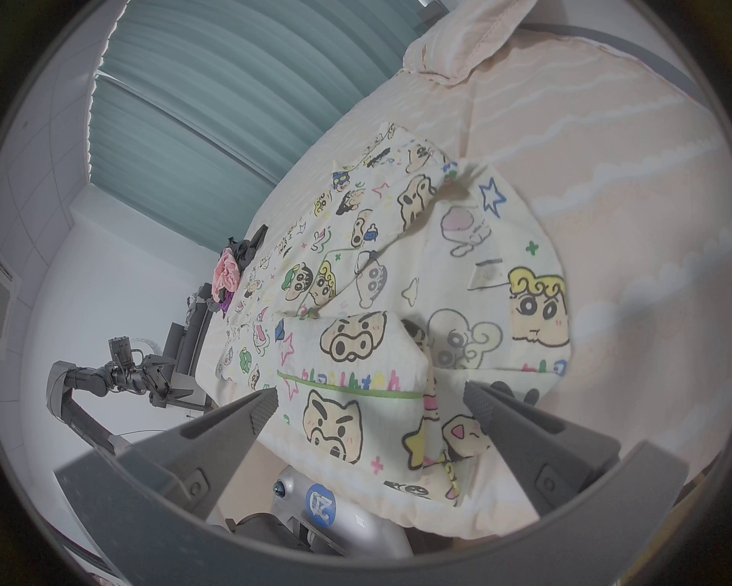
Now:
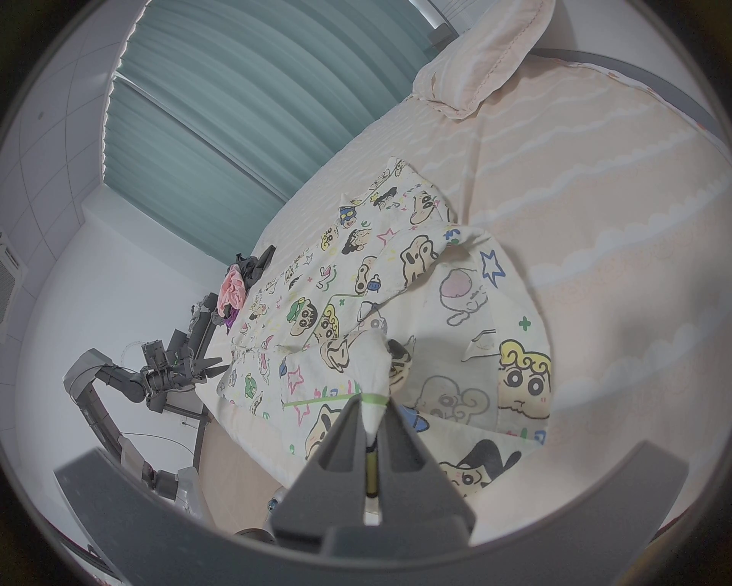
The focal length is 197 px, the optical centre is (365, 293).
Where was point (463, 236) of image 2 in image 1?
[460, 167]
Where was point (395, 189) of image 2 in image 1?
[388, 149]
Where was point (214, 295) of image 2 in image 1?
[209, 285]
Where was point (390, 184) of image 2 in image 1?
[384, 146]
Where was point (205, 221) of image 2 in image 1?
[195, 210]
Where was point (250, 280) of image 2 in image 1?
[243, 262]
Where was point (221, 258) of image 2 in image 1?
[214, 247]
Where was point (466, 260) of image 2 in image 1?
[466, 198]
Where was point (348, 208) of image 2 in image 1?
[341, 174]
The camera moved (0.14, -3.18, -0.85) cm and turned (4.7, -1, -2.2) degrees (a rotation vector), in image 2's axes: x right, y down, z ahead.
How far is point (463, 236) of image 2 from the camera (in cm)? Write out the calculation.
Same point in image 1: (460, 167)
Lens distortion: too large to triangulate
Depth ≈ 12.2 cm
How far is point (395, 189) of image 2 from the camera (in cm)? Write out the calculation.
Same point in image 1: (388, 149)
Lens distortion: too large to triangulate
Depth ≈ 27.4 cm
